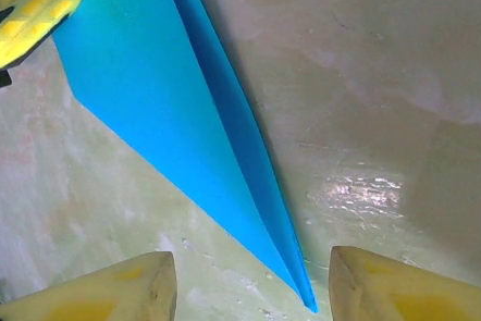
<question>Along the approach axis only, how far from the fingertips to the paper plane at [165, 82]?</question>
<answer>2.6 inches</answer>
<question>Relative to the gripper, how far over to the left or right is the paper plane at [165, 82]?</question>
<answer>Left by 1.1 inches</answer>
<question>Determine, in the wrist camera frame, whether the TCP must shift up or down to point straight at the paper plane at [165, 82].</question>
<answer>Up</answer>
